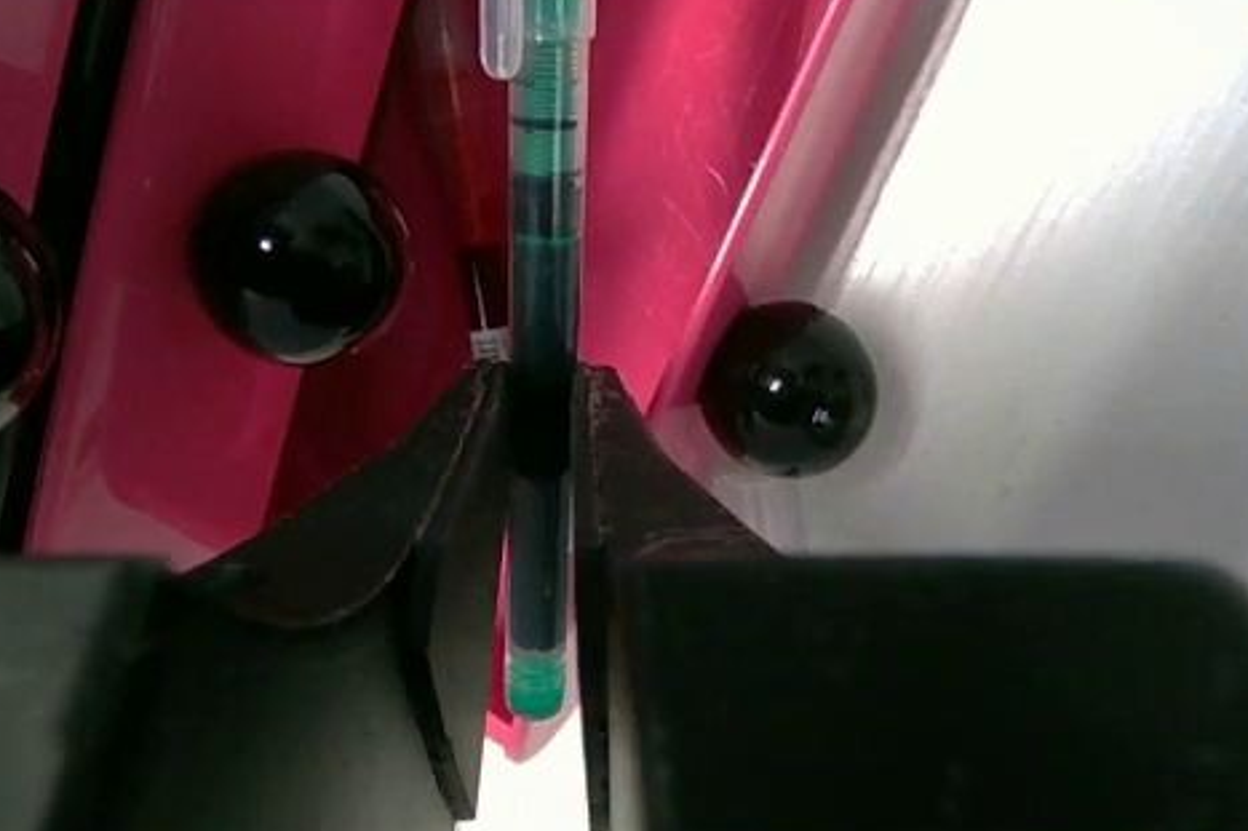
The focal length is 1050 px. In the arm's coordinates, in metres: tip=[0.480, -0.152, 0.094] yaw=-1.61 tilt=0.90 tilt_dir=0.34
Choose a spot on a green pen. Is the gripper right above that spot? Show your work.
Green pen: pixel (543, 196)
Going straight down, the gripper lands at: (540, 390)
Offset right in the image ≈ 0.006 m
Offset up in the image ≈ 0.027 m
Image right, in the arm's axes = (cos(yaw), sin(yaw)) = (cos(-1.61), sin(-1.61)) = (-0.039, -0.999)
Image up, in the arm's axes = (-sin(yaw), cos(yaw)) = (0.999, -0.039)
Move = offset right × image right + offset up × image up = 0.006 × (-0.039, -0.999) + 0.027 × (0.999, -0.039) = (0.027, -0.007) m
Goal = tip + move = (0.480, -0.152) + (0.027, -0.007) = (0.507, -0.159) m
Distance to move = √(0.027² + (-0.007)²) = 0.028 m
Lined up (within 0.02 m)? 0.028 ≥ 0.02, so no
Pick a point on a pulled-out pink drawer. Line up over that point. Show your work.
Pulled-out pink drawer: pixel (773, 22)
Going straight down, the gripper lands at: (540, 390)
Offset right in the image ≈ 0.015 m
Offset up in the image ≈ 0.060 m
Image right, in the arm's axes = (cos(yaw), sin(yaw)) = (cos(-1.61), sin(-1.61)) = (-0.039, -0.999)
Image up, in the arm's axes = (-sin(yaw), cos(yaw)) = (0.999, -0.039)
Move = offset right × image right + offset up × image up = 0.015 × (-0.039, -0.999) + 0.060 × (0.999, -0.039) = (0.059, -0.017) m
Goal = tip + move = (0.480, -0.152) + (0.059, -0.017) = (0.539, -0.169) m
Distance to move = √(0.059² + (-0.017)²) = 0.061 m
Lined up to begin with (within 0.02 m)? 0.061 ≥ 0.02, so no
